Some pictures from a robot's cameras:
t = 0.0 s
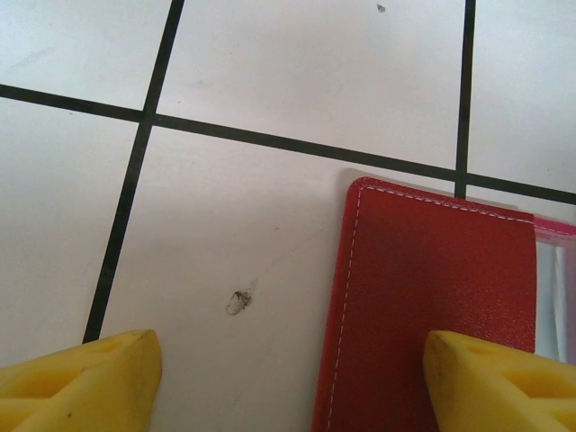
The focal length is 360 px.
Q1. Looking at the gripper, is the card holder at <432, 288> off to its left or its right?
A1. Right.

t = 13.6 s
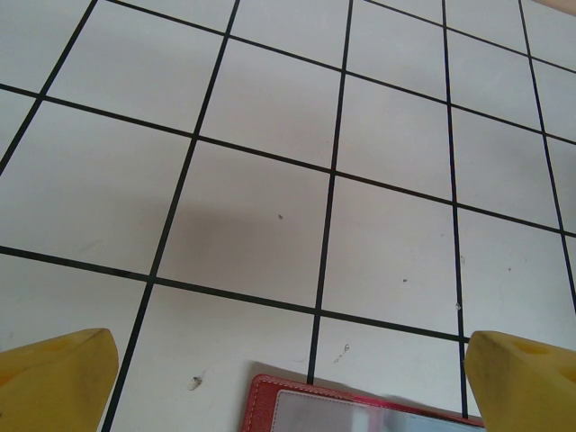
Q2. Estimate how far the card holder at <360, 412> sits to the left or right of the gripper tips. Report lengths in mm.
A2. 40 millimetres right.

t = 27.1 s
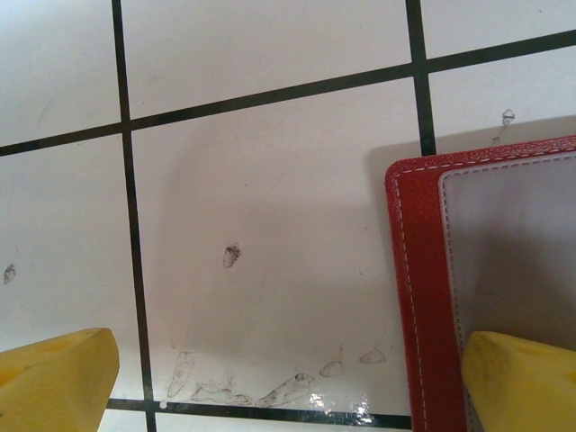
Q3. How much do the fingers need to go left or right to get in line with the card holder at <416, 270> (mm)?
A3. 33 millimetres right.

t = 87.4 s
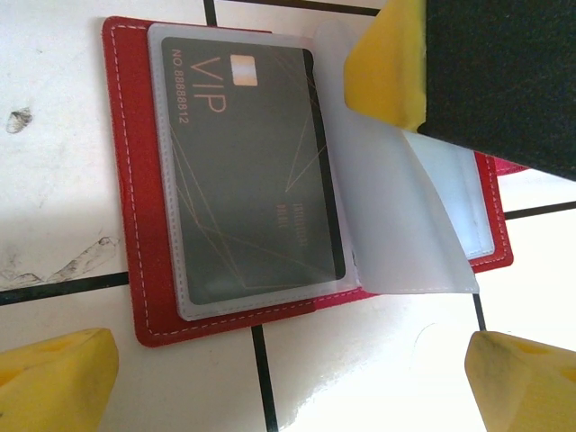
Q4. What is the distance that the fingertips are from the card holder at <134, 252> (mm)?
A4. 54 millimetres.

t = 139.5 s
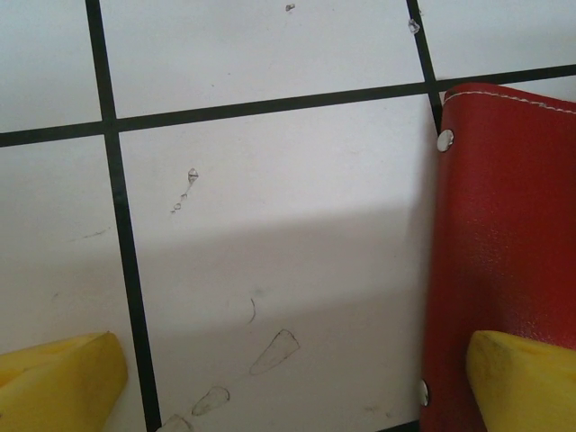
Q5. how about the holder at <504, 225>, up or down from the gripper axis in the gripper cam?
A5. Up.

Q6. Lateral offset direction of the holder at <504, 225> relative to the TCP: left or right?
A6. Right.

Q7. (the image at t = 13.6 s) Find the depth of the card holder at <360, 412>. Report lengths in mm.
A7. 200 millimetres.

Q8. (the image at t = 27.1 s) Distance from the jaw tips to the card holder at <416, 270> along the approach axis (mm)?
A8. 10 millimetres.

